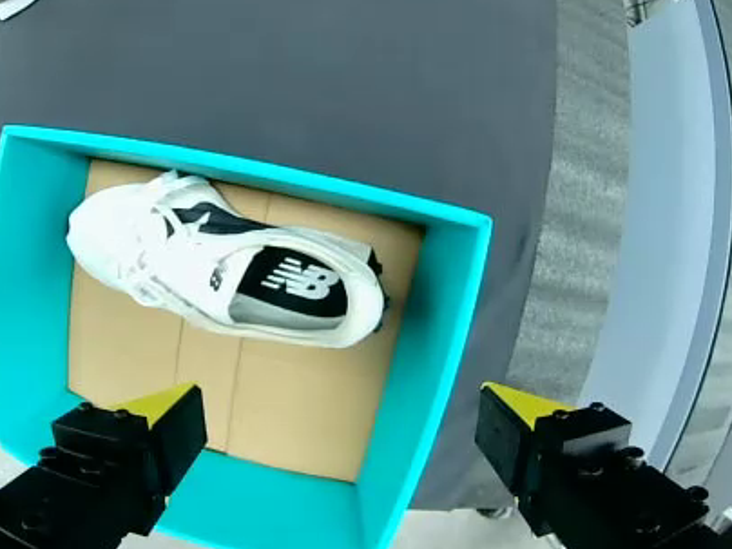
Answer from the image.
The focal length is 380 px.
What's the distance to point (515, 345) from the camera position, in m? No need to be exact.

0.38 m

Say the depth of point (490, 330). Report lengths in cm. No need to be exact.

38 cm

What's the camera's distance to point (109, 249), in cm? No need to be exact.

26 cm

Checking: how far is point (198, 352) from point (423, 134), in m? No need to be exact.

0.31 m

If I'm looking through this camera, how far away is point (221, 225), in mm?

262 mm

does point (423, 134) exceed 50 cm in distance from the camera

no

